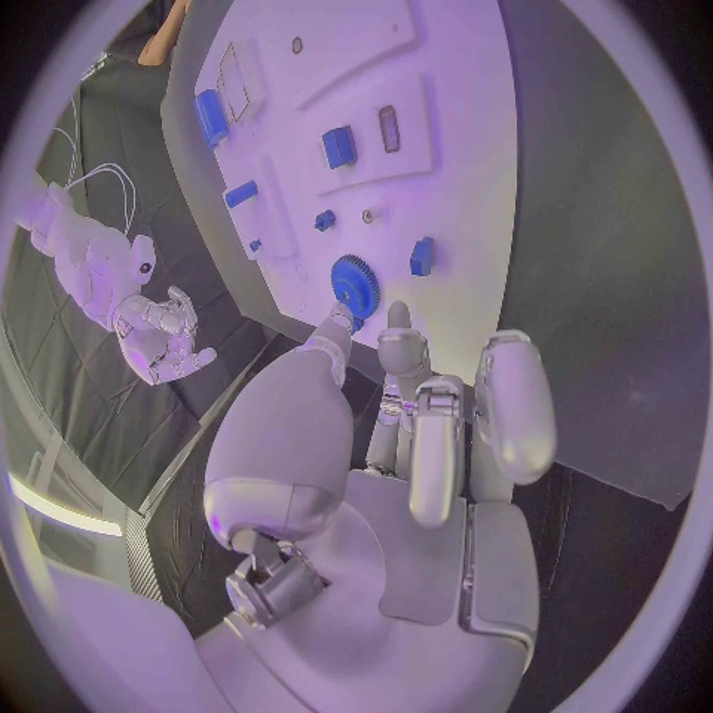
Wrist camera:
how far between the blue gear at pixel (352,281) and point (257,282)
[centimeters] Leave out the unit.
30.5

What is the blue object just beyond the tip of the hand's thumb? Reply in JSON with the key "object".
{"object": "gear"}

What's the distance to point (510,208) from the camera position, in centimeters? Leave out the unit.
8.9

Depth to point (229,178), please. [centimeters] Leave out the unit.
23.4

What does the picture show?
A wrist-camera view of a robotic hand working at a pale table scattered with blue parts, with a second robotic hand off to the left.

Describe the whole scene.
A pale robotic hand reaches over a light-coloured table, with its thumb and index finger near a blue toothed gear. Several other blue parts and pale boards with openings lie on the table. Another robotic hand is visible at the left, in front of dark fabric.

